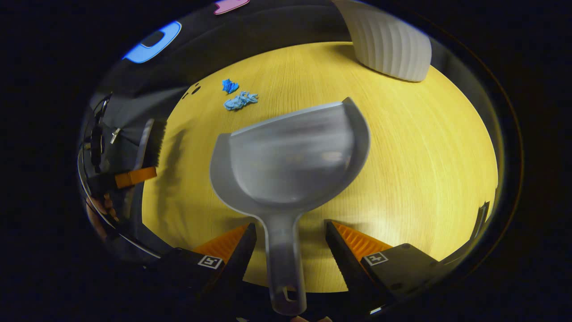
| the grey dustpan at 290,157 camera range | 182 millimetres |
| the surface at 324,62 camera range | 266 millimetres |
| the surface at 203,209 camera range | 209 millimetres |
